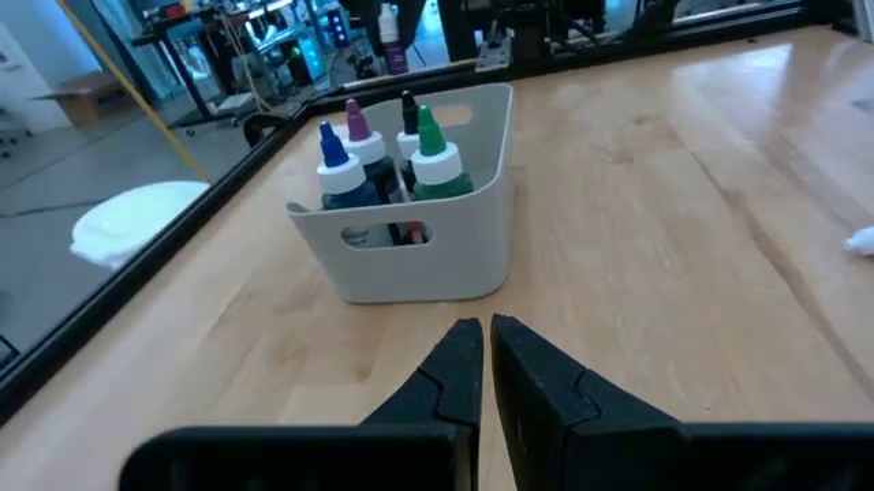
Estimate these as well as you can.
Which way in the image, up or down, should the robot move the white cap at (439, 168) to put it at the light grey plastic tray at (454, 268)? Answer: down
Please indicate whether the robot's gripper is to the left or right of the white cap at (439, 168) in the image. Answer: right
